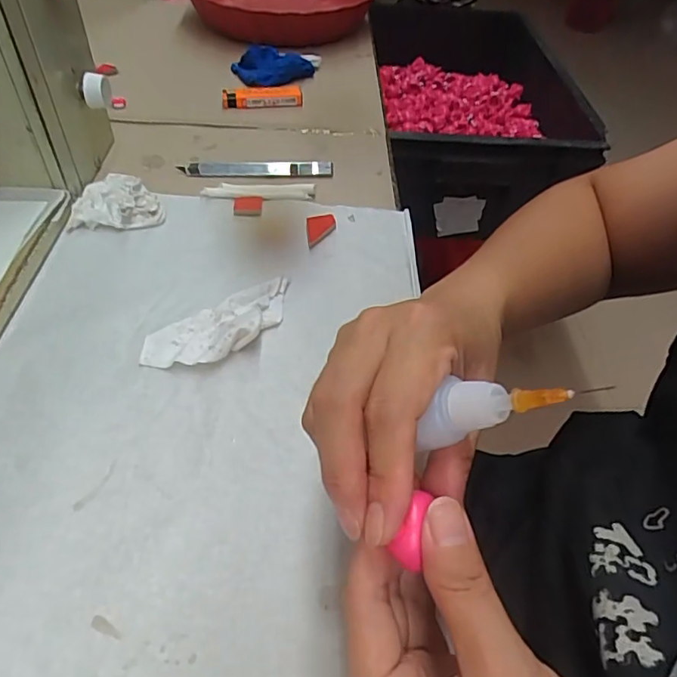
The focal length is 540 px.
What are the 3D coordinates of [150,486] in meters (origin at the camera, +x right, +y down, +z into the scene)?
(-0.094, 0.074, 0.272)

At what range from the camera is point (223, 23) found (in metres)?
0.624

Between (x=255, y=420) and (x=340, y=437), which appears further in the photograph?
(x=255, y=420)

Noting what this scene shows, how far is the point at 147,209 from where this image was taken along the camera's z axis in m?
0.405

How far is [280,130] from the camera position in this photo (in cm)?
51.2

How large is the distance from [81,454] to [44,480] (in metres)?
0.020

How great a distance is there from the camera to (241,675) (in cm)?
22.3

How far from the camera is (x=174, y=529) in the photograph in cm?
25.9

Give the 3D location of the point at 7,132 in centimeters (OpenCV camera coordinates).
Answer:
(-22.9, -14.2, 36.6)

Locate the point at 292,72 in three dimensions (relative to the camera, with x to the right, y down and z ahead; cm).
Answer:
(-5.1, -29.0, 57.7)

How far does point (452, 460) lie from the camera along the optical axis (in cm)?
19.9

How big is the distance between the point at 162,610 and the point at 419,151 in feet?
1.942

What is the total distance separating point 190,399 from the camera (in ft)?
0.997

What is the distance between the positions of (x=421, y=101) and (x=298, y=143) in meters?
0.434

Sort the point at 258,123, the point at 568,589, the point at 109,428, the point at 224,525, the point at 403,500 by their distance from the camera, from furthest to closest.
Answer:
1. the point at 258,123
2. the point at 568,589
3. the point at 109,428
4. the point at 224,525
5. the point at 403,500

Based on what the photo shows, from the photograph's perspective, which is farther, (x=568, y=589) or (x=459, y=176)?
(x=459, y=176)

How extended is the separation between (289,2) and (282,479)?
0.766m

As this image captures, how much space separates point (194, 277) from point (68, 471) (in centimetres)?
15.2

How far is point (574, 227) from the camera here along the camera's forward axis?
34.1 centimetres

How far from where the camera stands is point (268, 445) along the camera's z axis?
0.289 metres

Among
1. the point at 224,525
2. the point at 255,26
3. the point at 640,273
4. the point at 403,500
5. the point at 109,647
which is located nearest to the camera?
the point at 403,500

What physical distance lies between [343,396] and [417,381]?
25 mm

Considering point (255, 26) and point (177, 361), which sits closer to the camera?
point (177, 361)
